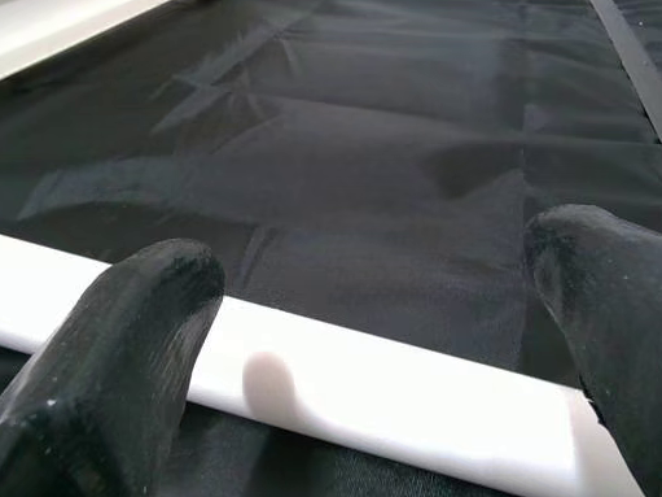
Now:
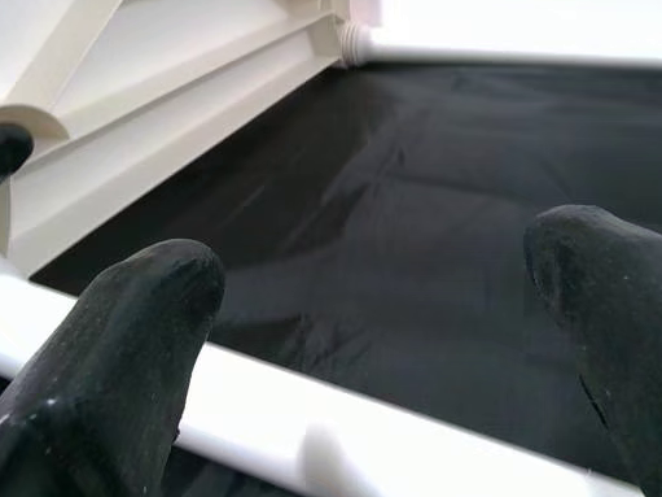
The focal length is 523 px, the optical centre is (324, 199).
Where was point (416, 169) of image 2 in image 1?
[249, 76]
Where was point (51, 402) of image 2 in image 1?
on the gripper
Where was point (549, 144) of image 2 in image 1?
[390, 56]
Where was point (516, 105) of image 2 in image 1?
[373, 23]
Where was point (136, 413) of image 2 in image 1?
on the gripper
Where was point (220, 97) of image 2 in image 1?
[66, 10]
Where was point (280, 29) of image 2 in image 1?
out of view
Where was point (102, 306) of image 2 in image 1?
on the gripper
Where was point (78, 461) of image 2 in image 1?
on the gripper
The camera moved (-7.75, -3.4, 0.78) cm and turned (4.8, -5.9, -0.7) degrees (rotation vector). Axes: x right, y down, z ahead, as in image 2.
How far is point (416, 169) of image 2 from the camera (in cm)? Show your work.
In image 1: (249, 76)
Lens distortion: small
Without the rotation = (249, 76) rotated by (-4.8, 5.9, 0.7) degrees = (305, 122)
Disparity in x = 305 - 416 = -111 px
Pixels from centre = 305 - 324 = -19 px
Depth = (focal length × move right - pixels from centre × move ahead) / disparity = (523 × (-7.75) - (-19) × 0.78) / (-111) = (-4053.25 - (-14.82)) / (-111) = -4038.43 / (-111) = 36.4 cm
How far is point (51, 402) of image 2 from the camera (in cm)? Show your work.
In image 1: it moves with the camera, so can't triangulate
Estimated depth ≈ 5.7 cm
